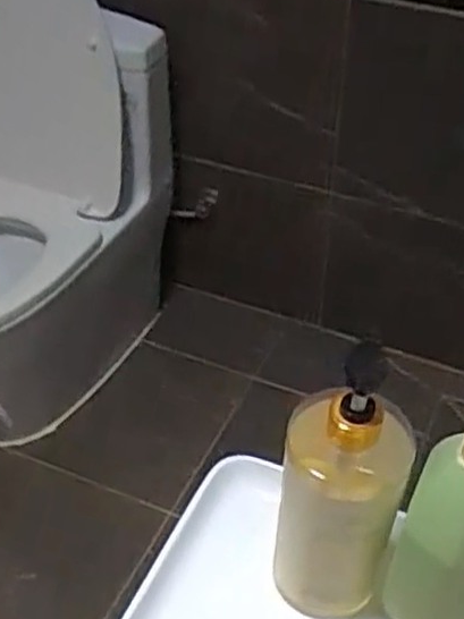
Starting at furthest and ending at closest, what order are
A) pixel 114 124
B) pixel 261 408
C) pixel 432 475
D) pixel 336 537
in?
pixel 261 408, pixel 114 124, pixel 336 537, pixel 432 475

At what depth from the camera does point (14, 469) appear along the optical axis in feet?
5.64

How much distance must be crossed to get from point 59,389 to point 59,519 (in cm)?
29.7

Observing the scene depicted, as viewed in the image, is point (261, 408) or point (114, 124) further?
point (261, 408)

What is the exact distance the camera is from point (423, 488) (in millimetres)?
459

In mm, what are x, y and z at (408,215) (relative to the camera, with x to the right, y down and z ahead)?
(387, -203, 1788)

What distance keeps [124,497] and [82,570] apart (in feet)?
0.58

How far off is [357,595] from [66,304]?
56.66 inches

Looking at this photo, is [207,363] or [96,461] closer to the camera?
[96,461]

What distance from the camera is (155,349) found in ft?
6.64

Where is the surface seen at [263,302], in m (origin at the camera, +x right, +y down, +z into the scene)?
(0.083, -0.018, 2.112)

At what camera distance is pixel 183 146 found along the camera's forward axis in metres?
1.95

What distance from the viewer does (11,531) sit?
1697 mm

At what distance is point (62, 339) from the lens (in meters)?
1.87

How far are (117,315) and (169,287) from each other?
9.16 inches

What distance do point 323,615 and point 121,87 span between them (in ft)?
4.19

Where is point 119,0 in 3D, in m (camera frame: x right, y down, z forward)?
(-0.233, -0.639, 1.748)

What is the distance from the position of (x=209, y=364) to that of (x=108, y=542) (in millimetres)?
526

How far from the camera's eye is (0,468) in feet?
5.64

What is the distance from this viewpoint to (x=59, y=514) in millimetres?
1710

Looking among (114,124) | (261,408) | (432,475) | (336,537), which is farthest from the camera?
(261,408)

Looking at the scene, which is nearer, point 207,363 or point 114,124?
point 114,124

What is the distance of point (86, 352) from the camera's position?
1881mm
